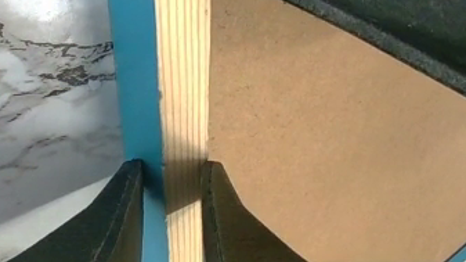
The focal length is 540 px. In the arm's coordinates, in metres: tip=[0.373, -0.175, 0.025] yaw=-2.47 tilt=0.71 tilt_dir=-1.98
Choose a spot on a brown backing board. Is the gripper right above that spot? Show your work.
Brown backing board: at (368, 164)
Going straight down, the gripper lands at: (172, 173)
Error right in the image ≈ 0.105 m
Error up in the image ≈ -0.050 m
Image right, in the arm's axes = (cos(yaw), sin(yaw)) = (cos(-2.47), sin(-2.47)) = (-0.783, -0.622)
Image up, in the arm's axes = (-sin(yaw), cos(yaw)) = (0.622, -0.783)
Move = error right · image right + error up · image up = 0.105 · (-0.783, -0.622) + (-0.050) · (0.622, -0.783) = (-0.113, -0.026) m
Goal = tip + move = (0.373, -0.175) + (-0.113, -0.026) = (0.260, -0.201) m
Distance to move = √((-0.113)² + (-0.026)²) = 0.116 m
Lined up (within 0.02 m)? 0.116 ≥ 0.02, so no
